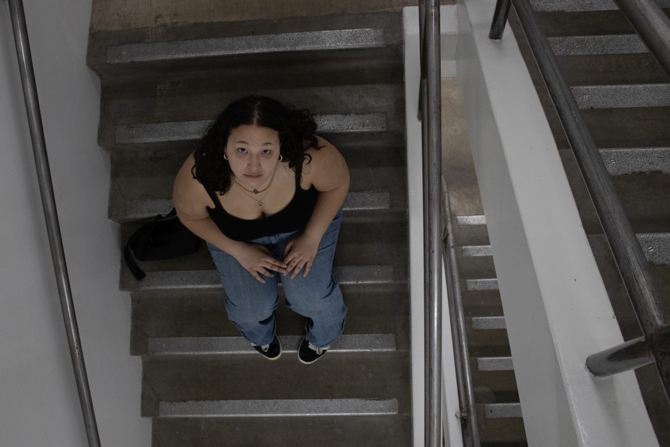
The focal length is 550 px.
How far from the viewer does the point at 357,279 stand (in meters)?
2.34

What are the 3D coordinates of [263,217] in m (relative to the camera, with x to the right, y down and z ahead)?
(-0.26, -0.02, 2.00)

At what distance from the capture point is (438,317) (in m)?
1.50

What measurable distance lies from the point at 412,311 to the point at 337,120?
85cm

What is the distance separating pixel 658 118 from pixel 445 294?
1.23 m

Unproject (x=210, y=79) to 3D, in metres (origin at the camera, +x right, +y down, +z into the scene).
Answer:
(-0.54, -0.63, 2.39)

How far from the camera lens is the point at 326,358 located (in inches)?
98.7

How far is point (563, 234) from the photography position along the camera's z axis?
4.17ft

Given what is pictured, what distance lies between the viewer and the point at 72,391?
2011 millimetres

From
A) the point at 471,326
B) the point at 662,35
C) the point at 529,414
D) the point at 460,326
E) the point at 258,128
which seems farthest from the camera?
the point at 471,326

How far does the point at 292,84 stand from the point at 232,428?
5.31 feet

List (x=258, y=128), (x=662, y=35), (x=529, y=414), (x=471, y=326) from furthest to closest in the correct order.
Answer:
1. (x=471, y=326)
2. (x=258, y=128)
3. (x=529, y=414)
4. (x=662, y=35)

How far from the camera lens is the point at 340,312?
2.26m

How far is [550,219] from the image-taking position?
4.26 ft

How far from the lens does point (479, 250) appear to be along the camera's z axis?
3.10m

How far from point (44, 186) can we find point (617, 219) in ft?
5.31

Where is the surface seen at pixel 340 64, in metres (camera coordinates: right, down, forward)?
(0.02, -0.68, 2.36)

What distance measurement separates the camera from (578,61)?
1.65 meters

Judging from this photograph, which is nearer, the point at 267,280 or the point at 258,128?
the point at 258,128

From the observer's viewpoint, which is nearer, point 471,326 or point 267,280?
point 267,280

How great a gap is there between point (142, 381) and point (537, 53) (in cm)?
220

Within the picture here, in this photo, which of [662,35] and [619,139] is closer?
[662,35]

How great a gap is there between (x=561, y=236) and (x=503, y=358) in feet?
5.37
